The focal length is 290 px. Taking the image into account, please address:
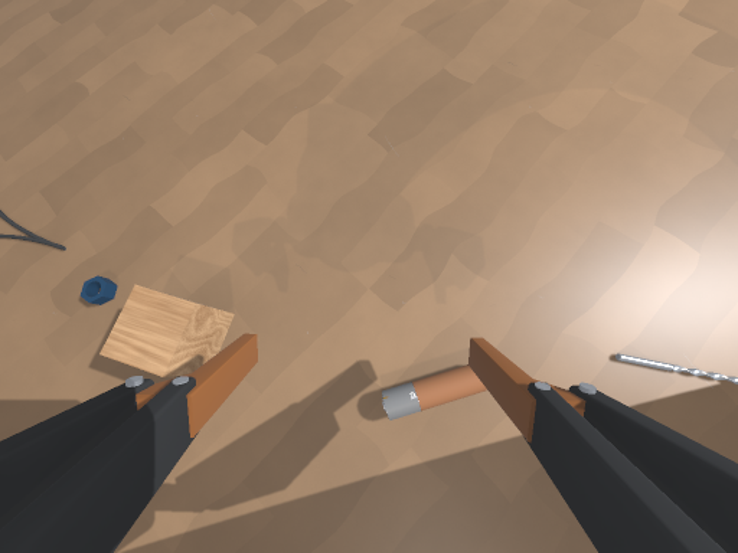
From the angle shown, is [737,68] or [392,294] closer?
[392,294]

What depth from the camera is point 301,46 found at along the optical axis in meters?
0.293

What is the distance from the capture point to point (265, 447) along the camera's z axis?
0.194m

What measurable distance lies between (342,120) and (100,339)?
27.2cm

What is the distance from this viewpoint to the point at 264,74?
0.287 m

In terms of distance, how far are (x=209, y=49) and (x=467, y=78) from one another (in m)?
0.269

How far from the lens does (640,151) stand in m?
0.232

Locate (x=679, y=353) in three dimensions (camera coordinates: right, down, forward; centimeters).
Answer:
(20.6, 5.1, 19.0)

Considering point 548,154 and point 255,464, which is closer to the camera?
point 255,464

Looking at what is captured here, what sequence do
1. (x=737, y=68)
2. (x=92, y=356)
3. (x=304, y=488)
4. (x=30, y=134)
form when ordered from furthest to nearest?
(x=30, y=134), (x=737, y=68), (x=92, y=356), (x=304, y=488)

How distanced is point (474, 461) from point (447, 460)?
0.67 inches

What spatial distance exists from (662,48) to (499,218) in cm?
22.9

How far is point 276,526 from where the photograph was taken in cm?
18.1

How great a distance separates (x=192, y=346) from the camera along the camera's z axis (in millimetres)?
185

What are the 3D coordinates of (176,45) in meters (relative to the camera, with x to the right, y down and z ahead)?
(-0.208, -0.250, 0.309)

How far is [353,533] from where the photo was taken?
17.7 cm

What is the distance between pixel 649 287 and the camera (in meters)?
0.203
